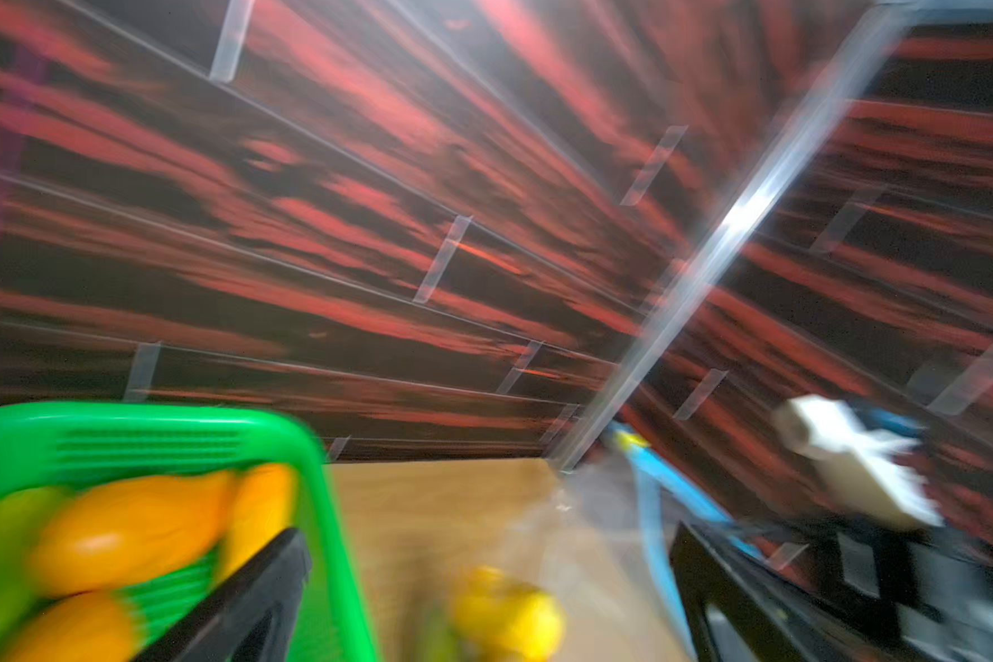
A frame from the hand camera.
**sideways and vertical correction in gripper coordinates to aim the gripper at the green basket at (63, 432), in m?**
0.331 m to the left and 0.113 m down

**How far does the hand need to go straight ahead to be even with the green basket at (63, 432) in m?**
About 0.169 m

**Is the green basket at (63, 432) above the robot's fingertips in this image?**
Yes

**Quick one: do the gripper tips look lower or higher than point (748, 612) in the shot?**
Higher

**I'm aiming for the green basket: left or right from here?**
Left

